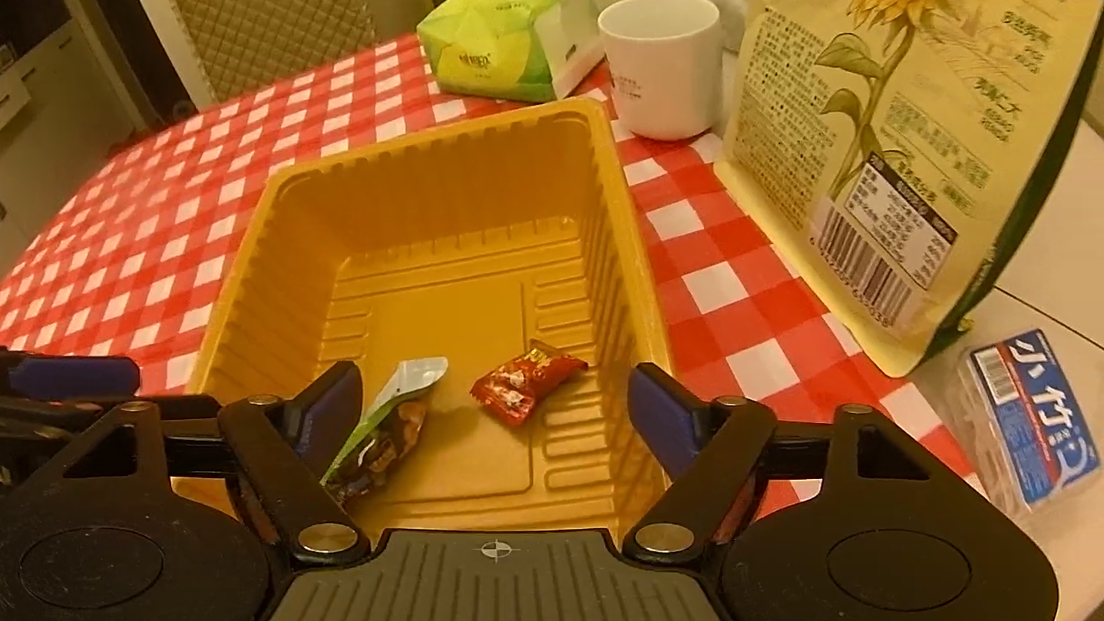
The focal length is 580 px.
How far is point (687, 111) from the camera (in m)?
0.361
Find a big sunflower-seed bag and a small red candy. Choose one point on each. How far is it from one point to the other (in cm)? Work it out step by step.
Big sunflower-seed bag: pixel (912, 42), depth: about 18.3 cm
Small red candy: pixel (524, 384), depth: about 25.3 cm
Gap across the image: about 21.8 cm
Depth gap = 25.3 - 18.3 = 7.0 cm
Total distance = sqrt(gap across the image^2 + depth gap^2) = sqrt(21.8^2 + 7.0^2) = 22.9 cm
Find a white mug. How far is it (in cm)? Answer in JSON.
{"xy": [662, 65], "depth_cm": 34.0}
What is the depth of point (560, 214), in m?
0.352
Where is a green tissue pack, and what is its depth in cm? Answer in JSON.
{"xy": [509, 34], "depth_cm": 43.2}
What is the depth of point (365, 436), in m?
0.241
